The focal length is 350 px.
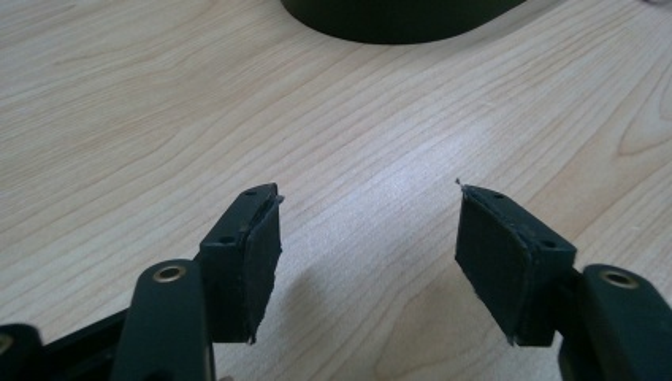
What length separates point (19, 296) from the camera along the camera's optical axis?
0.120 metres

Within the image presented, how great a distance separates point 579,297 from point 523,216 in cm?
2.0

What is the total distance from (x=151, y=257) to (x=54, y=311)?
34 mm

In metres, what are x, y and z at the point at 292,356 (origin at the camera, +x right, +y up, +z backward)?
(-0.014, -0.051, -0.106)

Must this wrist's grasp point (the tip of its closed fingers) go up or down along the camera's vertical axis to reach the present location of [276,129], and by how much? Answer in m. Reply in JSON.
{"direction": "up", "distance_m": 0.035}

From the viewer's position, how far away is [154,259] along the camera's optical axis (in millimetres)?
125

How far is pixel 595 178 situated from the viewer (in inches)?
5.23

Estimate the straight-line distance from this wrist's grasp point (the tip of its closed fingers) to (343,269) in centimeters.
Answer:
2.2

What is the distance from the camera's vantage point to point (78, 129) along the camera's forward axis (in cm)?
16.3

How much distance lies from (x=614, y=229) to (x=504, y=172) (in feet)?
0.135

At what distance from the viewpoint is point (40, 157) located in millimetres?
154

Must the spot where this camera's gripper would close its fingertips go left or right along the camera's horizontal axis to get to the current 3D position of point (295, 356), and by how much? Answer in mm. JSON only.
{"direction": "left", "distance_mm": 22}

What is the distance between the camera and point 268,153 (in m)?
0.149

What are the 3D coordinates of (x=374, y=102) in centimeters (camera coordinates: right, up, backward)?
(1.8, 4.1, -16.1)

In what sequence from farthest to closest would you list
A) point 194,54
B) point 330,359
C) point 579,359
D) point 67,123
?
point 194,54
point 67,123
point 330,359
point 579,359

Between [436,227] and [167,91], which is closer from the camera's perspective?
[436,227]

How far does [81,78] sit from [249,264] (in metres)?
0.179

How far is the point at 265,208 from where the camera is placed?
0.088 m

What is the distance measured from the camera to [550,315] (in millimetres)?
69

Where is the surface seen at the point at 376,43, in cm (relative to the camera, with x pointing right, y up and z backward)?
(2.1, 7.8, -18.3)

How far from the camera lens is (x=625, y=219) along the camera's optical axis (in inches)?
4.84

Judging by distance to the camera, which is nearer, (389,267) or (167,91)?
(389,267)

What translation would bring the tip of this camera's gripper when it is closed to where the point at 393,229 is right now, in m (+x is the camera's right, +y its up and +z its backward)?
(0.012, -0.007, -0.013)

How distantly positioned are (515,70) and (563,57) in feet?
0.088

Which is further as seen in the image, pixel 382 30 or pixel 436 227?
pixel 382 30

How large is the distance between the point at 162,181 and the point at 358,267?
89 millimetres

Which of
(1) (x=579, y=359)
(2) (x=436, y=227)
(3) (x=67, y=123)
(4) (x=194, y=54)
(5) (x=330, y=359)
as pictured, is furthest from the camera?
(4) (x=194, y=54)
